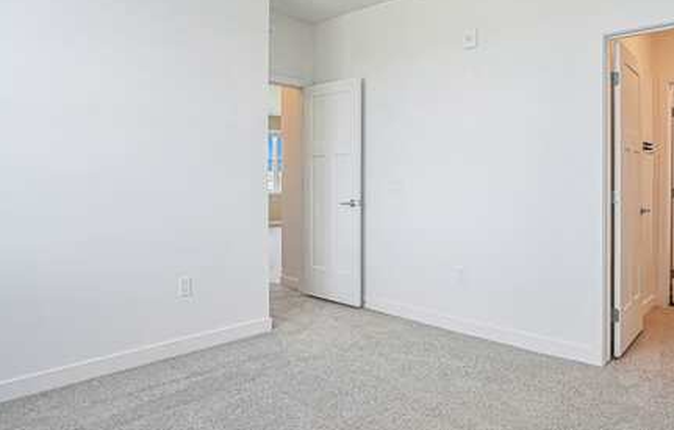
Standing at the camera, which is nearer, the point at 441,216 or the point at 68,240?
the point at 68,240

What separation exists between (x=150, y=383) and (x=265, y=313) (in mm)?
1066

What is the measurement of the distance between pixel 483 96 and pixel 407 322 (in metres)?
1.95

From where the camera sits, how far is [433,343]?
11.9ft

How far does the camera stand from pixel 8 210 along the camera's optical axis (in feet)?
9.49

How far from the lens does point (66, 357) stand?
3125mm

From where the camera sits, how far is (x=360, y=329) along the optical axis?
400 centimetres

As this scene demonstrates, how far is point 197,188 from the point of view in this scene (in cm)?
361

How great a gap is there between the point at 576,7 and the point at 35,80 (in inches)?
129

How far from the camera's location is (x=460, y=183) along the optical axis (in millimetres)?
3804

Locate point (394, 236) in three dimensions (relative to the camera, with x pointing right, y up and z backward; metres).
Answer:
(0.53, -0.19, -4.37)

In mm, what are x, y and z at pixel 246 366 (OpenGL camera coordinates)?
(-555, -956, -3293)

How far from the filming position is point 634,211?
3.41 m

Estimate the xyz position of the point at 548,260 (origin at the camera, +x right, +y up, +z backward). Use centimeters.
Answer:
(146, -31, -328)

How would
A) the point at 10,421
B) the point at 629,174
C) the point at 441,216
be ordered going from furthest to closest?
the point at 441,216 → the point at 629,174 → the point at 10,421

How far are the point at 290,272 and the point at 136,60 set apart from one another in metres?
2.92

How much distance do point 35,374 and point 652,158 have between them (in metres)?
4.82

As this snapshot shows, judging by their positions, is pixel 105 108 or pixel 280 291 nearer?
pixel 105 108

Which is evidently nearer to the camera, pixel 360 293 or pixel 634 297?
pixel 634 297

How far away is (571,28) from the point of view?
3.06m

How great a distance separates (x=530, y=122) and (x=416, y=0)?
153cm

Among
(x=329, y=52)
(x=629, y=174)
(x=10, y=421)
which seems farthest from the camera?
(x=329, y=52)

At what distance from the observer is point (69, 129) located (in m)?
3.06
